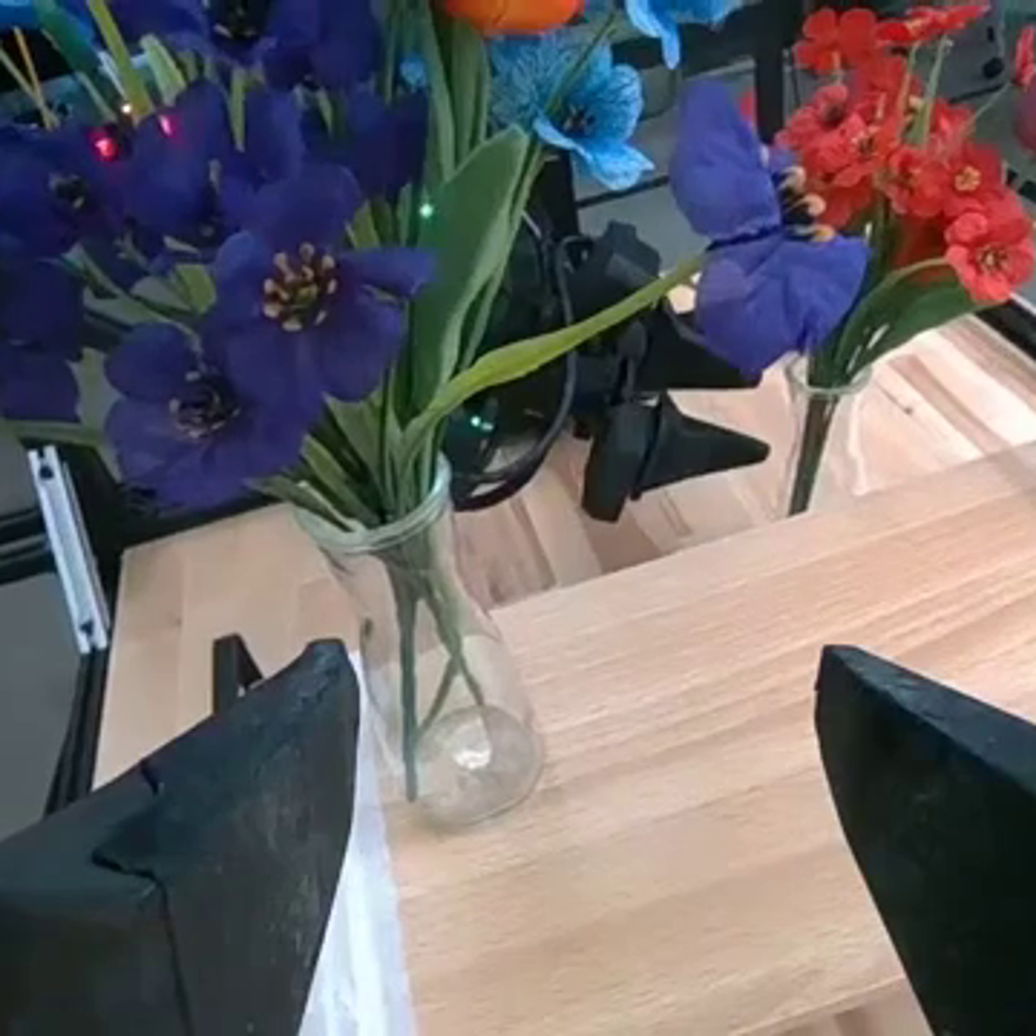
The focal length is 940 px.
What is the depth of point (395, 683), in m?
0.306
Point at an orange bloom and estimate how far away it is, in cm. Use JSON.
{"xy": [994, 231], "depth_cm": 38.5}
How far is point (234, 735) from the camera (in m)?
0.080
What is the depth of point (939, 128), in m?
0.413
